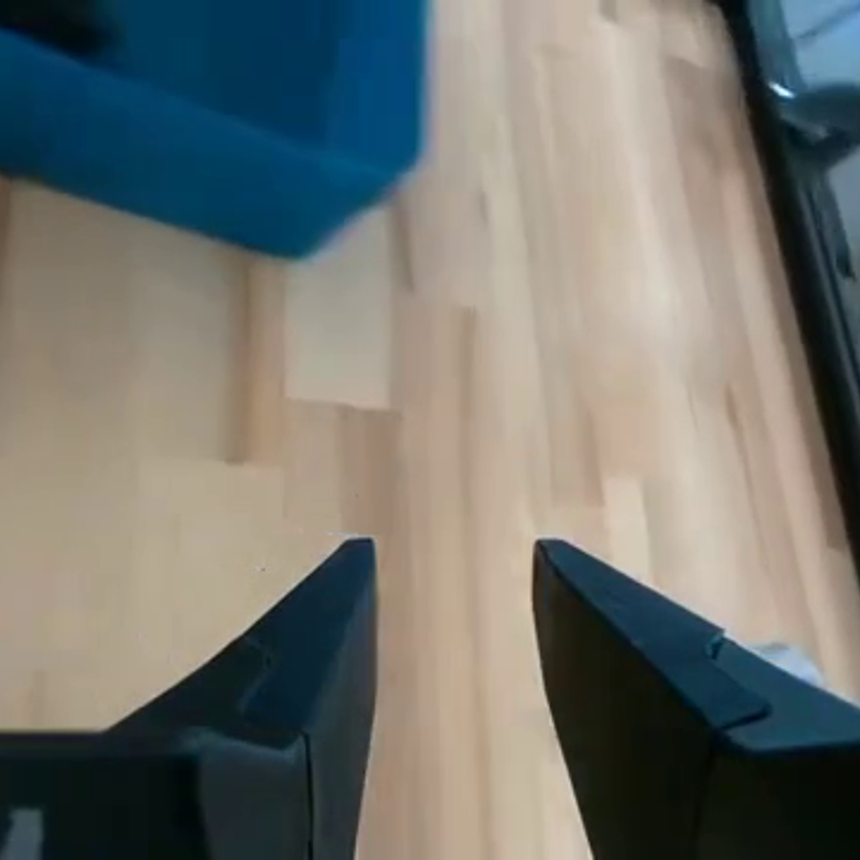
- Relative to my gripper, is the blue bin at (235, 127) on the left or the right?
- left
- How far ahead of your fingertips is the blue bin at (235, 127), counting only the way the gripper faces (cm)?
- 14.0 cm
